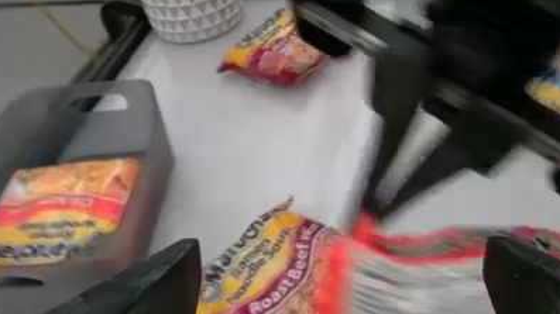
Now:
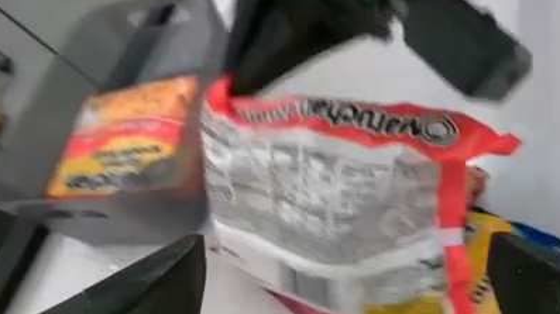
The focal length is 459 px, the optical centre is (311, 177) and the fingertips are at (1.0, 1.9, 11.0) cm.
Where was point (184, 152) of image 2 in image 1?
[122, 228]
